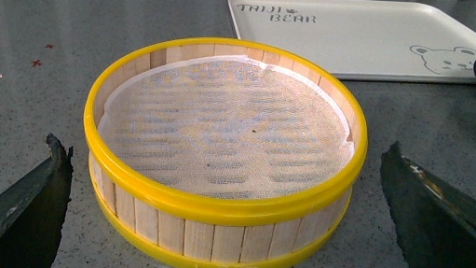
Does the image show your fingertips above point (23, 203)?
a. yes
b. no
a
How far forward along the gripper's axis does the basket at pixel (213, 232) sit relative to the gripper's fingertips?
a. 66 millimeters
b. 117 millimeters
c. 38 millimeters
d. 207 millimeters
a
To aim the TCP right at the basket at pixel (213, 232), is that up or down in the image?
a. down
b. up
a
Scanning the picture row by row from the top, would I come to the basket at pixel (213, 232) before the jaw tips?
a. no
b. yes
a
